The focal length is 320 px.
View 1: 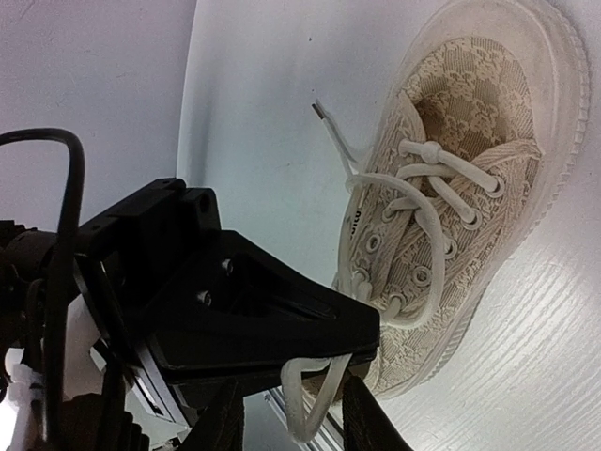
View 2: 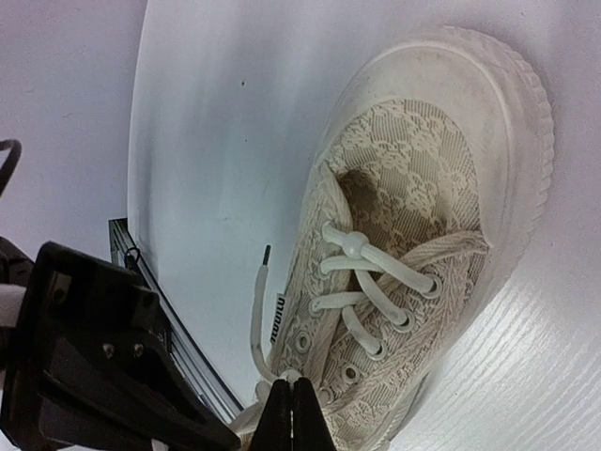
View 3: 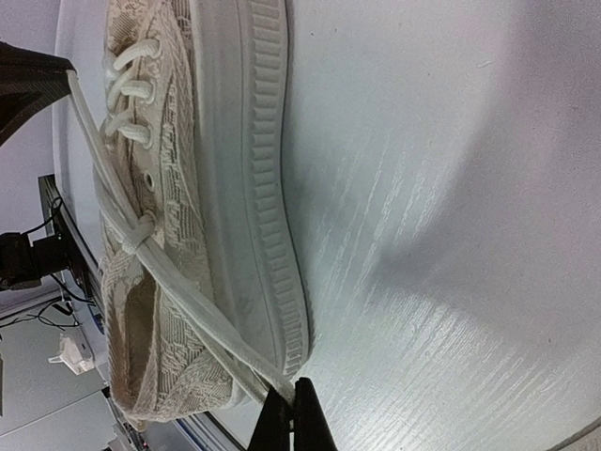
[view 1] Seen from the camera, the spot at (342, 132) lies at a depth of 23.9 centimetres.
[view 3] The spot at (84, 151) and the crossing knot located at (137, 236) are 32.5 centimetres apart.
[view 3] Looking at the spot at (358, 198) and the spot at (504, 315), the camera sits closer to the spot at (504, 315).
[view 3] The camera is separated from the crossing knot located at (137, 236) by 9.7 centimetres.
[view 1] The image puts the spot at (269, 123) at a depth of 31.7 centimetres.
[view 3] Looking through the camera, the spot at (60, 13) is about 35.6 centimetres away.
